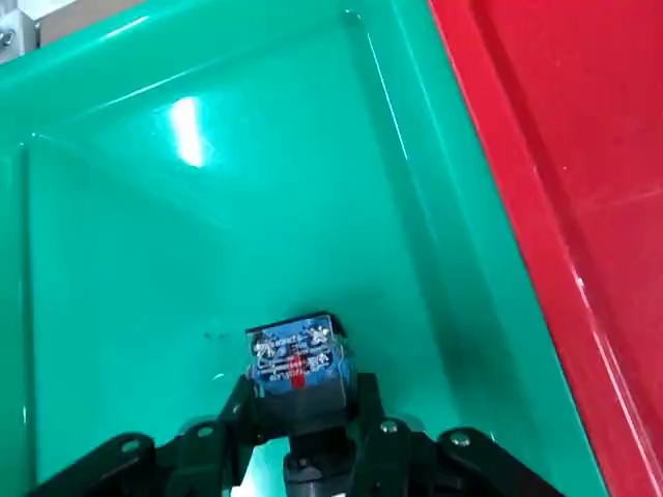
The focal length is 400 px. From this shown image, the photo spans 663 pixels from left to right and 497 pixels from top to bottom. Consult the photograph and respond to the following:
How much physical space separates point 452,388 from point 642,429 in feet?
0.214

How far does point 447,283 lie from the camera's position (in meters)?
0.164

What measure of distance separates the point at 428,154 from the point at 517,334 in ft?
0.255

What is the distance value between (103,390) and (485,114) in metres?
0.222

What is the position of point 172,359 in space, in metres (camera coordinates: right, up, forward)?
(-0.076, -0.052, 0.190)

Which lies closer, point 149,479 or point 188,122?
point 149,479

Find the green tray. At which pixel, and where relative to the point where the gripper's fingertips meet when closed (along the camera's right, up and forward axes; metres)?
(156, 227), offset (-0.083, 0.067, 0.052)

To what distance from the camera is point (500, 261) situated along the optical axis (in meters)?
0.139

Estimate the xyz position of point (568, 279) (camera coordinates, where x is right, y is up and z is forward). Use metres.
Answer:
(0.092, -0.011, 0.155)

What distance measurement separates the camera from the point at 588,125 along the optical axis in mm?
168

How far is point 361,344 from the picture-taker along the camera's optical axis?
0.559ft

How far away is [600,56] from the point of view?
17.4 cm

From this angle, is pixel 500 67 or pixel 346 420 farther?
pixel 500 67

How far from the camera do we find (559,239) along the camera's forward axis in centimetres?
16.0

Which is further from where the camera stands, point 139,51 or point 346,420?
point 139,51

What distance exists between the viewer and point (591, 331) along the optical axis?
0.148 metres

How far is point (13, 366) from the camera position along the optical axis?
204 mm

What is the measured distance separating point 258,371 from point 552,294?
114 millimetres
